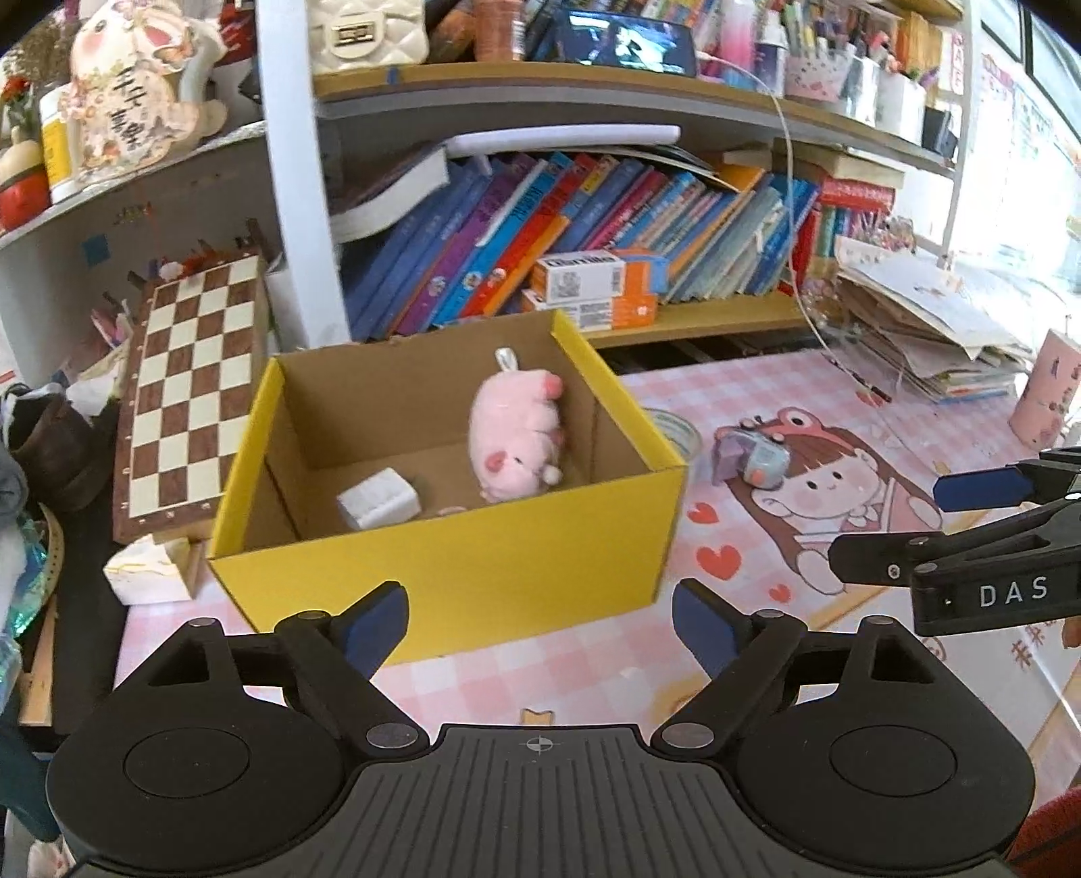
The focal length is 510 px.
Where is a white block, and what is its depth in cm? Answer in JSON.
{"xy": [379, 499], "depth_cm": 35.6}
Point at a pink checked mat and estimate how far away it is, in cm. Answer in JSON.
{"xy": [582, 669], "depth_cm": 28.3}
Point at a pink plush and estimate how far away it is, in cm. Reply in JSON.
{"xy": [517, 440], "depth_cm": 36.5}
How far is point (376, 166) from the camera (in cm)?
56.0
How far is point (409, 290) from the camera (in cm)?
50.4
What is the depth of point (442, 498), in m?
0.396
